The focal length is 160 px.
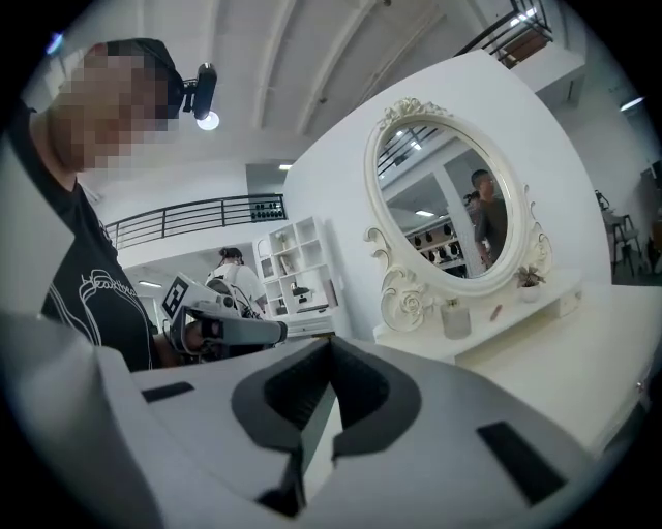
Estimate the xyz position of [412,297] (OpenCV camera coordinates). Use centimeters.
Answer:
(21.6, 9.2, 37.7)

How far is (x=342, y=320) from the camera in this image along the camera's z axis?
1723mm

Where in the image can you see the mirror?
(455, 201)

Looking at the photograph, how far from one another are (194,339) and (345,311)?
186.8 cm

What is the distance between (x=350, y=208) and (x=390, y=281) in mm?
1396

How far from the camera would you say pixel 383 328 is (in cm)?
41.1

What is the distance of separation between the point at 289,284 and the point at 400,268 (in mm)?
1874

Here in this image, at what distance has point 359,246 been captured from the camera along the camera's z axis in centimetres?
163.0

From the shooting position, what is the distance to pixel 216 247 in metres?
3.002

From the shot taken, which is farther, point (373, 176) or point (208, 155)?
point (208, 155)

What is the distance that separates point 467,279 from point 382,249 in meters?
0.253

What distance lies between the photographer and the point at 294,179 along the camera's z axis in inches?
117.54

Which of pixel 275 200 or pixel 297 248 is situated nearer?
pixel 297 248

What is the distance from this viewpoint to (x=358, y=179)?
1443 mm

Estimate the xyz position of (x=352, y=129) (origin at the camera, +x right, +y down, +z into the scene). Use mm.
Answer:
(231, -1375, 1319)

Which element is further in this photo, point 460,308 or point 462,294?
point 462,294

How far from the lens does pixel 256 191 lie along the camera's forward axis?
3.757m

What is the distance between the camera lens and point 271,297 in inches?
82.39
